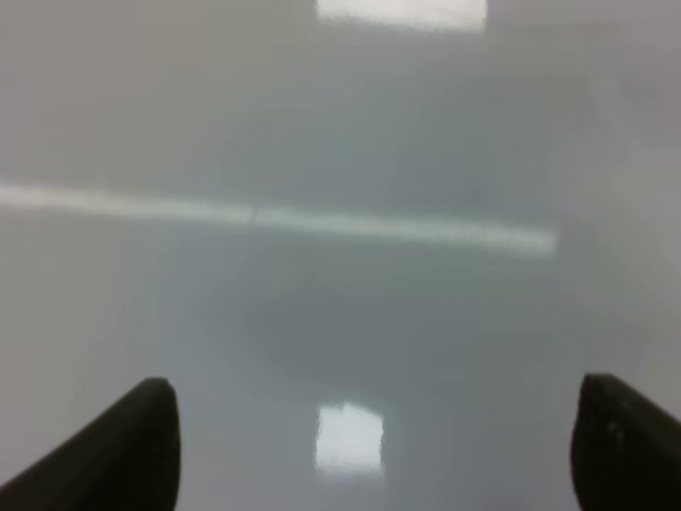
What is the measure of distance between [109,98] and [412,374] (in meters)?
0.62

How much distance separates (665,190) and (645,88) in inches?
5.92

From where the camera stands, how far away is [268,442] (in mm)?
900

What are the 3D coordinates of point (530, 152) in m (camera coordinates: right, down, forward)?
(0.276, -0.143, 0.938)

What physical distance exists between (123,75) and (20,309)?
1.271 feet

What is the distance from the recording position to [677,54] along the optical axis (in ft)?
3.10

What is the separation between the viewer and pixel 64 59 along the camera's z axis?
1.03m

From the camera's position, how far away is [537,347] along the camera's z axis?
0.89m

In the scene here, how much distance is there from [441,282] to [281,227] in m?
0.25

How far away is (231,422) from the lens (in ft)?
2.98

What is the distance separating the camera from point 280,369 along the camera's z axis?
916 mm

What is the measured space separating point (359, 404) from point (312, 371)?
80 millimetres

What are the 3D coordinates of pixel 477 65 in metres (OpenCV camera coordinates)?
(0.205, -0.277, 0.967)

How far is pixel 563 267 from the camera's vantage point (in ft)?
2.98

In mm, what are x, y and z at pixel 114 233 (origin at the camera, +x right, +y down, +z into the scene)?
(-337, -27, 974)

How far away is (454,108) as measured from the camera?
0.96m

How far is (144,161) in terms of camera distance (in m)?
0.99

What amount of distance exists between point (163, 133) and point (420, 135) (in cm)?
39.1
